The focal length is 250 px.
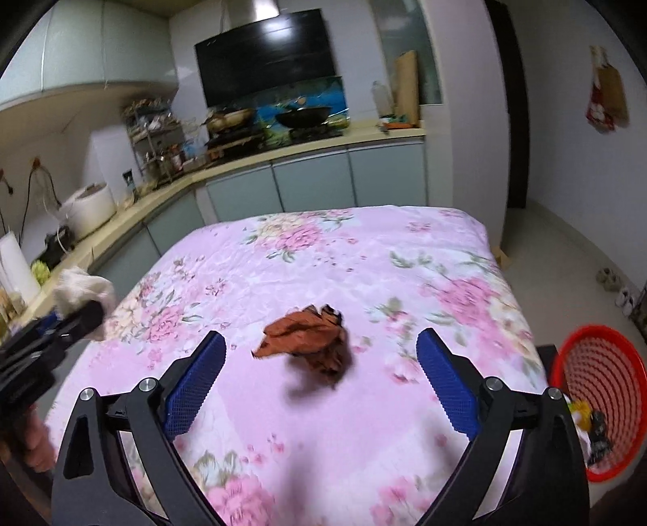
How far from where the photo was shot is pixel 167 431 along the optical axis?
0.052 metres

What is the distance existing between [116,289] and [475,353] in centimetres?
88.2

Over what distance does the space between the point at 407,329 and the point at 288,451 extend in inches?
6.40

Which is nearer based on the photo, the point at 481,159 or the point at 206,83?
the point at 481,159

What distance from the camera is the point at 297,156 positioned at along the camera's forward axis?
1089 millimetres

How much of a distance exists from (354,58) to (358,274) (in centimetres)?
161.7

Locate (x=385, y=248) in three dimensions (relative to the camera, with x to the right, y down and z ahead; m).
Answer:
(0.097, -0.026, 0.365)

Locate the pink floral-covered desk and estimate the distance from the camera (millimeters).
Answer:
(364, 251), 371 millimeters

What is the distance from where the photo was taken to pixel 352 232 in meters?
0.422

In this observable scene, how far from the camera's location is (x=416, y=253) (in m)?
0.340

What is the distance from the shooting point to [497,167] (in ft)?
2.667

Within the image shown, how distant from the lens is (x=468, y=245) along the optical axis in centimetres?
33.3

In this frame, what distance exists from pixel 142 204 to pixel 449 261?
1090 mm

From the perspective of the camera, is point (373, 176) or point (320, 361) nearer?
point (320, 361)

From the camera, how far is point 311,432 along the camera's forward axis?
17.0cm

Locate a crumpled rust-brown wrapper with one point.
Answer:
[311,344]

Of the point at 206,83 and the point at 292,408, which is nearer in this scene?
the point at 292,408

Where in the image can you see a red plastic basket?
(599, 389)

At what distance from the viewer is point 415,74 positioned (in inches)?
32.77

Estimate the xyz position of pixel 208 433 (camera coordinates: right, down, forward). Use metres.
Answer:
(-0.105, 0.156, 0.175)
